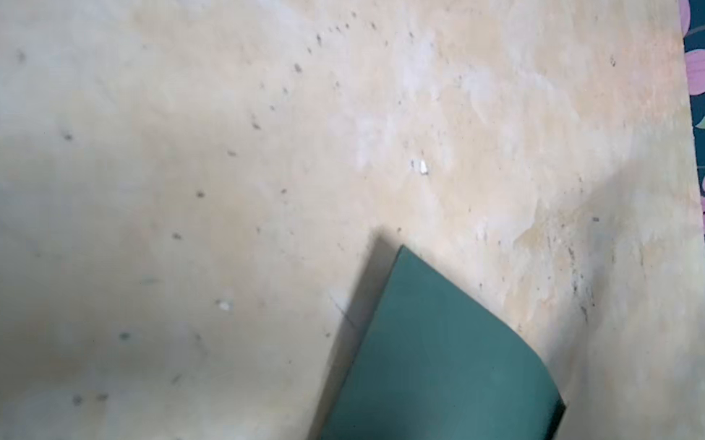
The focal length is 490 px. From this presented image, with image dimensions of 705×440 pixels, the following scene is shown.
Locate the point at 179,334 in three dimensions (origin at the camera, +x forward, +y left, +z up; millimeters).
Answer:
(87, 29, -19)

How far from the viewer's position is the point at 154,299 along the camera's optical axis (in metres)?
0.086

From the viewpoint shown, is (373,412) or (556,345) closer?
(373,412)

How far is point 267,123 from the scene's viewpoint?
0.103 metres

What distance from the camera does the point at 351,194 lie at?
4.55 inches

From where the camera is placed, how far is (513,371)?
140 mm

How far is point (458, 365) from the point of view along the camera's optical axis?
0.413 ft

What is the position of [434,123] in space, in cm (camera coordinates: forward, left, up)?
(13.9, -2.4, 2.5)

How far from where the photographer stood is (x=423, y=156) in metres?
0.134

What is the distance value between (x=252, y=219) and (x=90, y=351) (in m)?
0.034

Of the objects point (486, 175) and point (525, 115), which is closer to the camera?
point (486, 175)

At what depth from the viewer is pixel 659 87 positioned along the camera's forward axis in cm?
30.0

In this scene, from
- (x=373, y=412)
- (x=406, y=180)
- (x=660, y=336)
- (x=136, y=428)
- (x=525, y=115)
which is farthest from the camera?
(x=660, y=336)

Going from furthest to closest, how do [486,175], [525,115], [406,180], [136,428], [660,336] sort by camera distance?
[660,336], [525,115], [486,175], [406,180], [136,428]

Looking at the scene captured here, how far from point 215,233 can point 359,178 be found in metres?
0.037

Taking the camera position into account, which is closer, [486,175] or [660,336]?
[486,175]

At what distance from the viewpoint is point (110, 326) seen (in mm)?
81

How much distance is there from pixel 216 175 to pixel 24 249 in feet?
0.102

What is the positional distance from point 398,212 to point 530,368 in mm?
68

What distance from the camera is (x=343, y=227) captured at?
4.44 inches

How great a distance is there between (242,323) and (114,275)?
0.075ft

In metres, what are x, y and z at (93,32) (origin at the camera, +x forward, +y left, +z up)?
(0.086, 0.040, 0.027)
